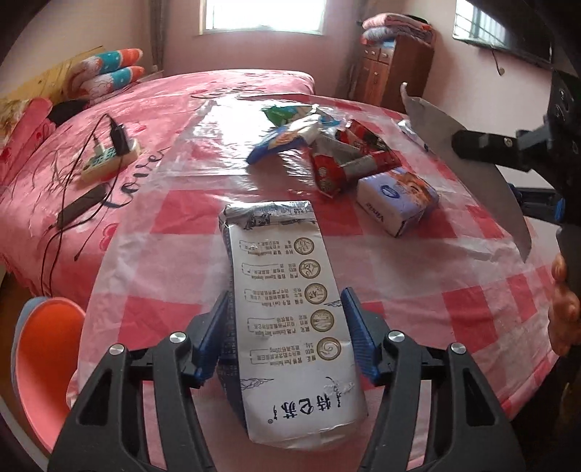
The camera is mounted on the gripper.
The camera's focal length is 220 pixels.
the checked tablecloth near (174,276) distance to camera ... 5.3in
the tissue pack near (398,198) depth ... 6.4in
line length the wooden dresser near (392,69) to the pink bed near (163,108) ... 55.5in
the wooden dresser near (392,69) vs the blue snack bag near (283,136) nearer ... The blue snack bag
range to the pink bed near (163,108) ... 25.3in
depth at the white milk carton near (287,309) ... 3.9in
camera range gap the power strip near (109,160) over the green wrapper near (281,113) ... 4.0in
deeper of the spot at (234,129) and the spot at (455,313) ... The spot at (234,129)
